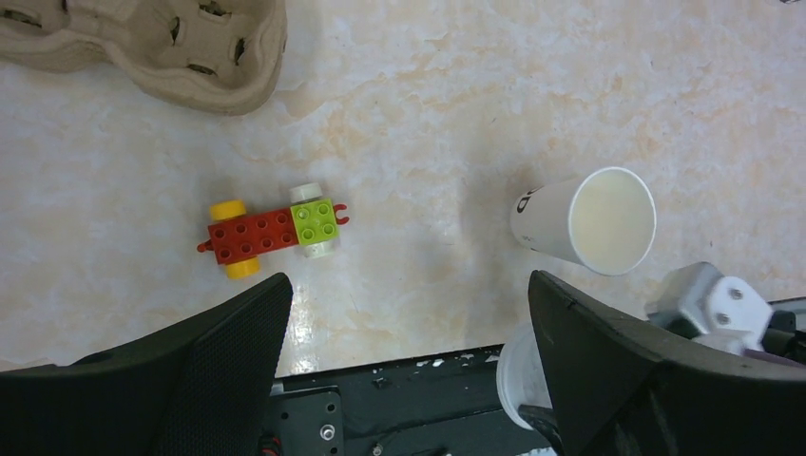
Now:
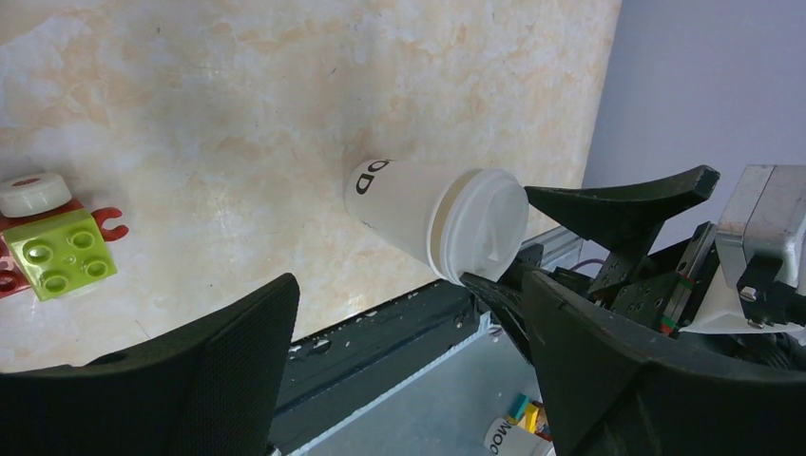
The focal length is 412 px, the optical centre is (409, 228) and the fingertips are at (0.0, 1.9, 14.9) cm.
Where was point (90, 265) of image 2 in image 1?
[325, 226]
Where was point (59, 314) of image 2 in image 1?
[308, 277]
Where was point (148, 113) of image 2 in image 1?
[367, 151]
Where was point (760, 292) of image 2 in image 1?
out of view
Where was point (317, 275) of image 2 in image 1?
[488, 289]
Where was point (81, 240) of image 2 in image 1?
[322, 210]
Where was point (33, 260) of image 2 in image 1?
[299, 218]
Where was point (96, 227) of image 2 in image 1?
[331, 204]
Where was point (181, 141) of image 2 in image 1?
[385, 169]
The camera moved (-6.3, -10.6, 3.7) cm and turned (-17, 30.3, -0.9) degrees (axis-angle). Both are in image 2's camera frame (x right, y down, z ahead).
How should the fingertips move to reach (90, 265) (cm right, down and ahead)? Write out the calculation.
Match in image 1: (325, 226)
Lens distortion: small
Without the rotation = (325, 226) rotated by (17, -30.3, 0.9) degrees = (25, 70)
Disparity in y = 70 - 265 = -195 px
Pixels from centre = 70 - 228 = -158 px
Depth = (focal length * move down - pixels from centre * move ahead) / disparity = (412 * (-10.6) - (-158) * 3.7) / (-195) = (-4367.2 - (-584.6)) / (-195) = -3782.6 / (-195) = 19.4 cm
Right of the camera ≈ -15.2 cm
Down from the camera ≈ 1.8 cm
Offset = (right, down, depth) - fingertips = (-15.2, 1.8, 19.4) - (0.0, 1.9, 14.9) = (-15.2, -0.1, 4.5) cm
Between the fingers? no
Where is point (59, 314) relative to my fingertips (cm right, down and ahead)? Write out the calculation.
Match in image 1: (308, 277)
Lens distortion: small
Without the rotation = (308, 277) rotated by (17, -30.3, 0.9) degrees = (5, 141)
Disparity in y = 141 - 314 = -173 px
Pixels from centre = 141 - 228 = -87 px
Depth = (focal length * move down - pixels from centre * move ahead) / disparity = (412 * (-10.6) - (-87) * 3.7) / (-173) = (-4367.2 - (-321.9)) / (-173) = -4045.3 / (-173) = 23.4 cm
Right of the camera ≈ -20.2 cm
Down from the camera ≈ 5.0 cm
Offset = (right, down, depth) - fingertips = (-20.2, 5.0, 23.4) - (0.0, 1.9, 14.9) = (-20.2, 3.1, 8.5) cm
Between the fingers? no
